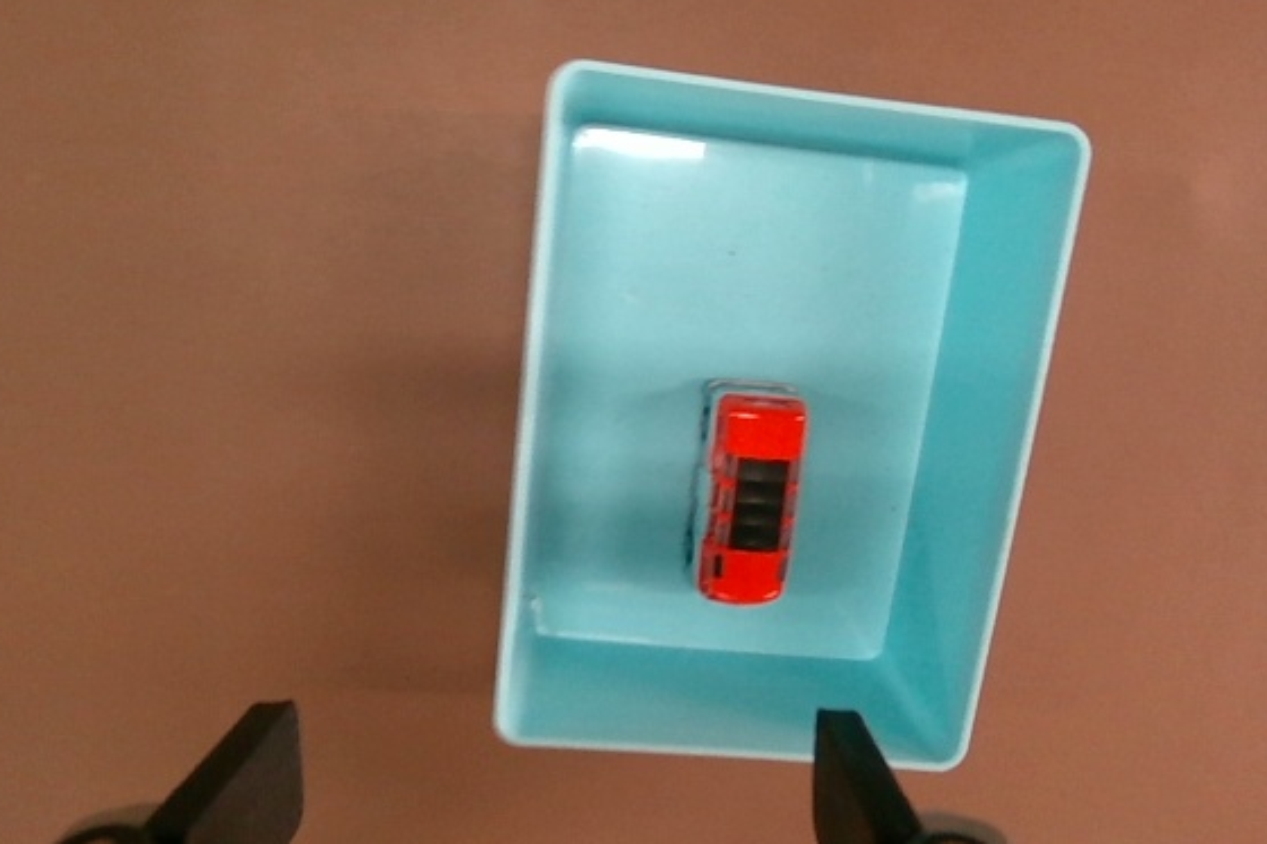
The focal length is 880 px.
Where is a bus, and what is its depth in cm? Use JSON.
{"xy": [754, 496], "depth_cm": 45.1}
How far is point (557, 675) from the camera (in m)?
0.483
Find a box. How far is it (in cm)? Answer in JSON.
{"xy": [985, 453], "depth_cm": 43.5}
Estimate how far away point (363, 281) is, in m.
0.477
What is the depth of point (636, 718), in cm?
44.9
